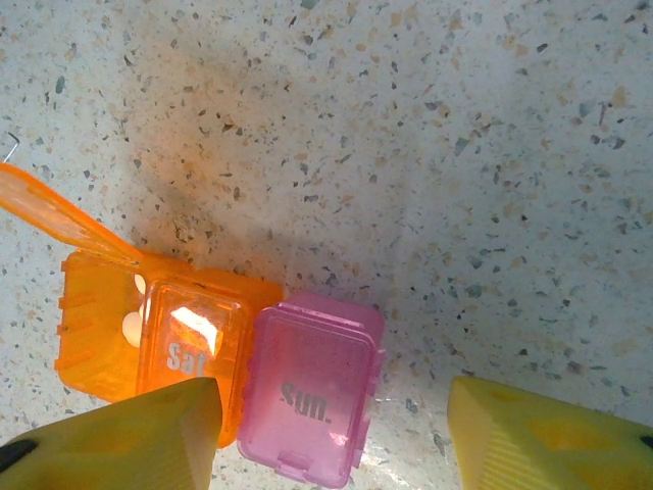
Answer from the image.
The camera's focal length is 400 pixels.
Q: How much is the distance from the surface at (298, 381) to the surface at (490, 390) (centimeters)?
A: Just about 4.1 cm.
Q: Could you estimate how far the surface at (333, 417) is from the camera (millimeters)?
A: 88 mm from the camera.
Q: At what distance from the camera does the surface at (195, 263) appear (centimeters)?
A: I'd estimate 12.0 cm.
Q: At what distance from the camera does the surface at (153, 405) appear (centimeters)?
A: Around 7.5 cm.
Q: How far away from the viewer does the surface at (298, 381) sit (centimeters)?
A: It's about 9.0 cm away.
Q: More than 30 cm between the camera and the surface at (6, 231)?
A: No.
